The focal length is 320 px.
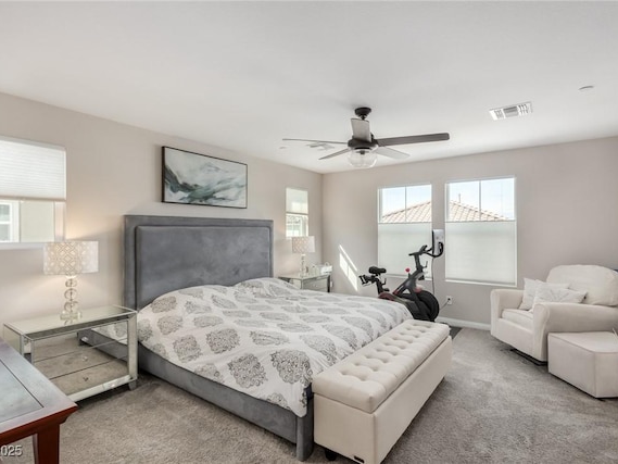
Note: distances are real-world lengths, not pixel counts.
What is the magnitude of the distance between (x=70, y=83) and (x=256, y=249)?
9.49 ft

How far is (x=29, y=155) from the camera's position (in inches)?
113

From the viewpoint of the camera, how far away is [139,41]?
2.02 metres

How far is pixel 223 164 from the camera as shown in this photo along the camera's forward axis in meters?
4.55

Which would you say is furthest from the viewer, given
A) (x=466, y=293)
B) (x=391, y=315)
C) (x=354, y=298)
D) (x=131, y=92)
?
(x=466, y=293)

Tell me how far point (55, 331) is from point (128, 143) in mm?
2060

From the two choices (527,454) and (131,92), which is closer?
(527,454)

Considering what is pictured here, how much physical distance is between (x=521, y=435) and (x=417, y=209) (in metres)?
3.73

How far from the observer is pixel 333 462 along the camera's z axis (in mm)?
2060

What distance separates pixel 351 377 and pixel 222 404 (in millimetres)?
1123

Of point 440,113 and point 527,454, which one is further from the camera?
point 440,113

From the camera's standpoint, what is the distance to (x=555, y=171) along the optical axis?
14.4 ft

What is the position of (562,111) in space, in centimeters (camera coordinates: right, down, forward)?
(250, -119, 321)

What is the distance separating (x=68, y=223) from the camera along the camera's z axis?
3111 millimetres

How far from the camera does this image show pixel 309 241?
537 cm

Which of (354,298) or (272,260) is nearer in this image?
(354,298)

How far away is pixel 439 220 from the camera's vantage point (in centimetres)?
528

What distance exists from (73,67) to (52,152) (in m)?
1.07

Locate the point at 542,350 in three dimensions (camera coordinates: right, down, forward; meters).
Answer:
(2.41, 1.22, 3.34)

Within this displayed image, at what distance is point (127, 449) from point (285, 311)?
168 cm

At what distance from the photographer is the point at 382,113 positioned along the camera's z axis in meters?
3.25

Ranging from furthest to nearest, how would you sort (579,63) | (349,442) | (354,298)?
(354,298), (579,63), (349,442)

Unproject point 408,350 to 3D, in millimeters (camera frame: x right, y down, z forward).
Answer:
(791, 936, 2563)
